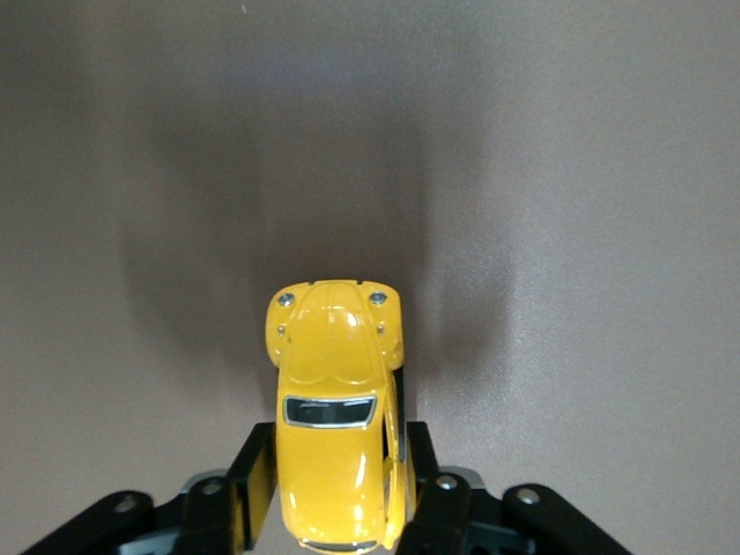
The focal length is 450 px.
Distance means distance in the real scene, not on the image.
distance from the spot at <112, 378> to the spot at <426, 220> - 0.14 m.
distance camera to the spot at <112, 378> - 0.18 m.
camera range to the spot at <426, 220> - 0.16 m.
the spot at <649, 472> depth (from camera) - 0.17 m.
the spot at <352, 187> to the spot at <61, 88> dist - 0.11 m.
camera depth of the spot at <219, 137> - 0.16 m.
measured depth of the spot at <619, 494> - 0.17 m.
